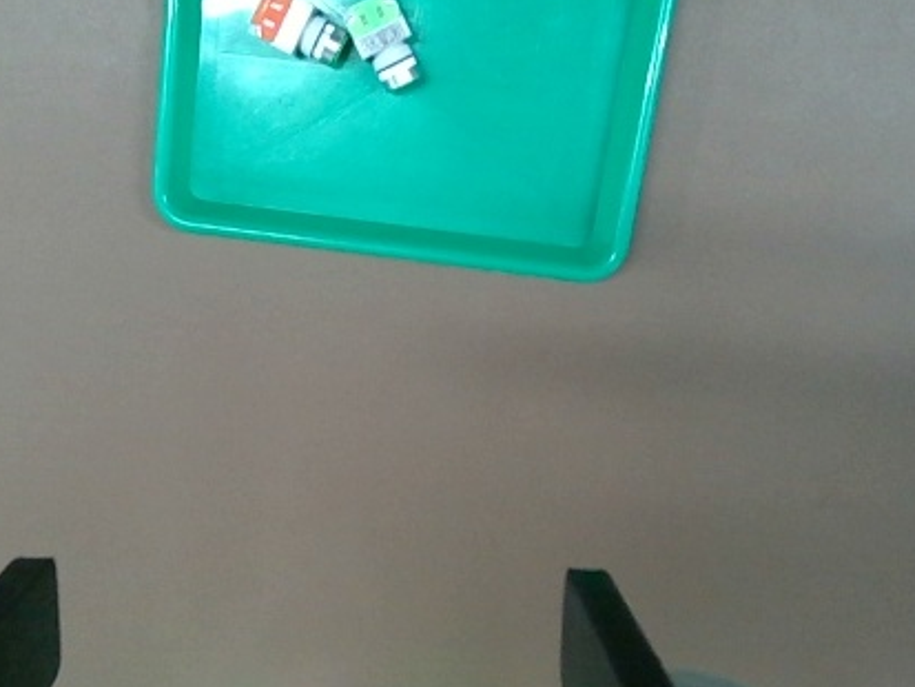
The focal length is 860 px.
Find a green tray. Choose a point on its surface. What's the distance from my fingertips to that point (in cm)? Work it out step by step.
Where the fingertips would meet: at (312, 618), depth ≈ 16.4 cm
Green tray: at (504, 162), depth ≈ 61.5 cm
Ahead = object depth - fingertip depth = 61.5 - 16.4 = 45.1 cm
Right of the fingertips ≈ 10.9 cm
Down from the fingertips ≈ -15.5 cm
Distance = sqrt(ahead^2 + right^2 + down^2) = sqrt(45.1^2 + 10.9^2 + (-15.5)^2) = 48.9 cm
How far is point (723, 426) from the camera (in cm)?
65.2
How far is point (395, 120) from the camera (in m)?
0.61
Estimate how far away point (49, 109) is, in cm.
61.9
